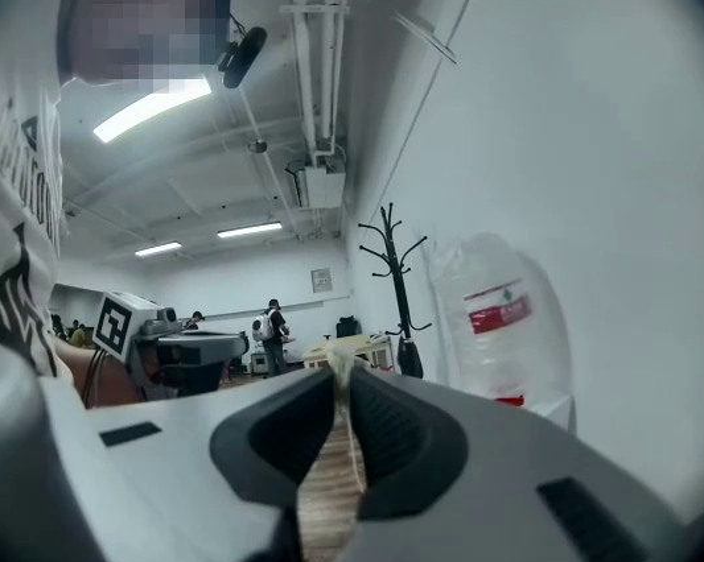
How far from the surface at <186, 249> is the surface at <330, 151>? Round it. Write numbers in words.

four hundred sixty-eight centimetres

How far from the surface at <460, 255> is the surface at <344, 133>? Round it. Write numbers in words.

two hundred sixty-nine centimetres

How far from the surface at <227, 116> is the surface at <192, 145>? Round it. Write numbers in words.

sixty-seven centimetres

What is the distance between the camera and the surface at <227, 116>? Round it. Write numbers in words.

one hundred seventy-one centimetres

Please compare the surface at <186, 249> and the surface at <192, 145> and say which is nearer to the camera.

the surface at <192, 145>

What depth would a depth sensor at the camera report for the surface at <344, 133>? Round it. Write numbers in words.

two hundred thirty-two centimetres

